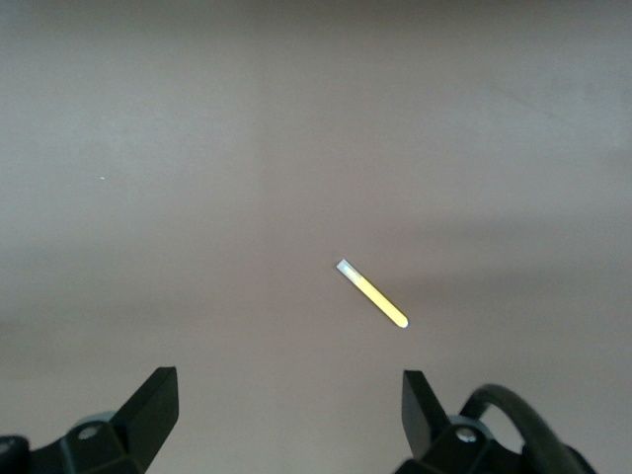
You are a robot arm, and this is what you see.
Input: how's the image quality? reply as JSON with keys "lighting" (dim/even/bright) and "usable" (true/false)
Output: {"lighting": "dim", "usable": true}
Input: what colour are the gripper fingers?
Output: The gripper fingers are black.
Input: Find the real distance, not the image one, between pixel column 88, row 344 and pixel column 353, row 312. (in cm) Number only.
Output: 39.3
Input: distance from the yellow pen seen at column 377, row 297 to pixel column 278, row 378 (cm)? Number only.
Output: 19.2
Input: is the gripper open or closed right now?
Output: It's open, with a wide gap between the two fingers.
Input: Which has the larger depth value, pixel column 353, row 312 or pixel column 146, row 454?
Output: pixel column 353, row 312
